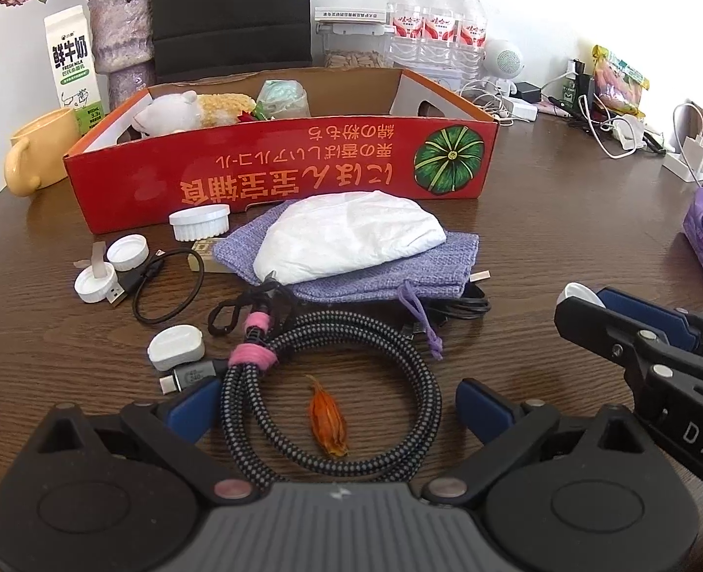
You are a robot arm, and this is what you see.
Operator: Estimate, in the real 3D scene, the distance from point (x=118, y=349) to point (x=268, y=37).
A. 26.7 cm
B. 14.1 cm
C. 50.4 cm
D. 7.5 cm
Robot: C
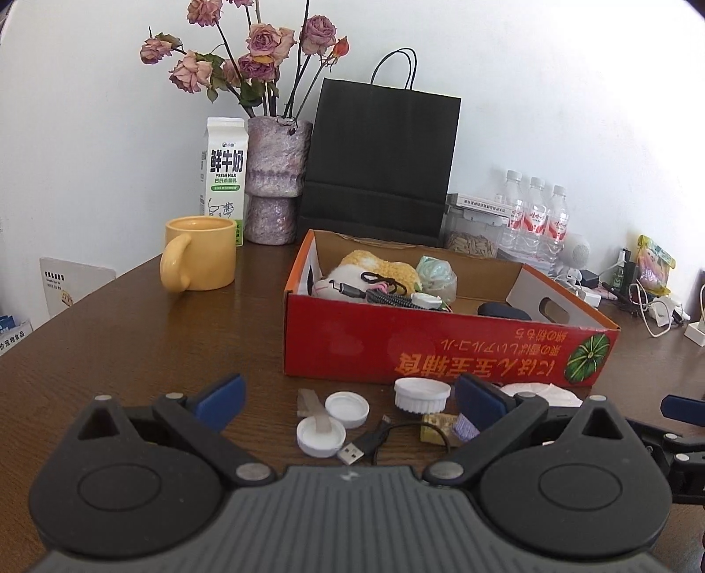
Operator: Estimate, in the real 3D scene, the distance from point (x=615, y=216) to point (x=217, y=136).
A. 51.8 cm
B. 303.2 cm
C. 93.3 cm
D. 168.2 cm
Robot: C
